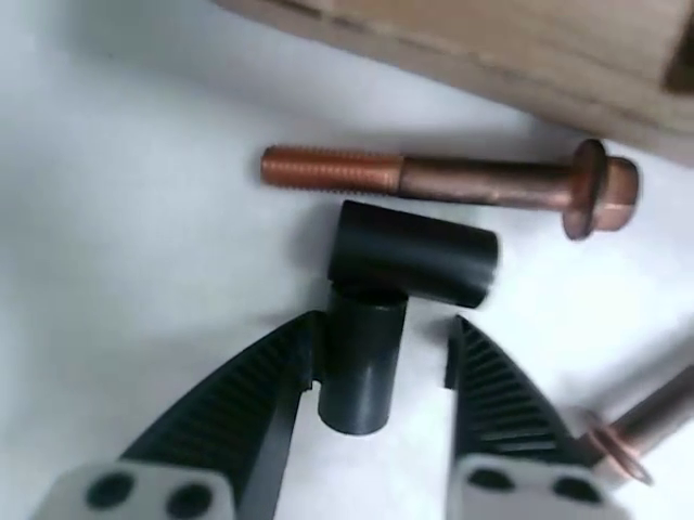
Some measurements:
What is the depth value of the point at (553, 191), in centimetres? 10.9 centimetres
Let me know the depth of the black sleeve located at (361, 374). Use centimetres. 12.8 centimetres
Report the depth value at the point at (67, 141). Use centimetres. 11.6 centimetres
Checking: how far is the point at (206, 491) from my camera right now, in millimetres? 75 millimetres
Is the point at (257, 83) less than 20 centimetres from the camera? yes
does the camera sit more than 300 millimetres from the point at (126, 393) no
